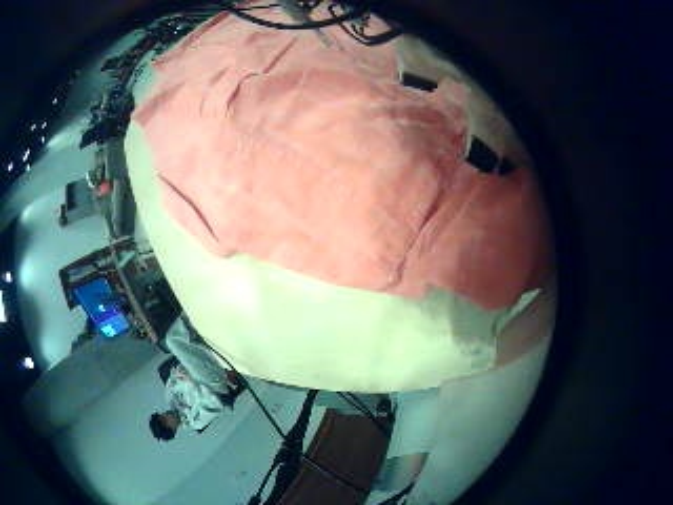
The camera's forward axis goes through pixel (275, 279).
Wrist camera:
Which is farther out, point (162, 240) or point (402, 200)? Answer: The farther one is point (162, 240).
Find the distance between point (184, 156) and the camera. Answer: Approximately 5.8 inches.
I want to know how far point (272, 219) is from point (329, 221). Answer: Roughly 1.9 inches in a straight line.
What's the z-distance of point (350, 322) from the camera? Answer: 5.0 inches.
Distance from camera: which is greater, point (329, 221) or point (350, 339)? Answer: That's point (350, 339).
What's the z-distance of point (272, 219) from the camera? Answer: That's 5.0 inches.
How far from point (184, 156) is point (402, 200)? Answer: About 9.1 inches.
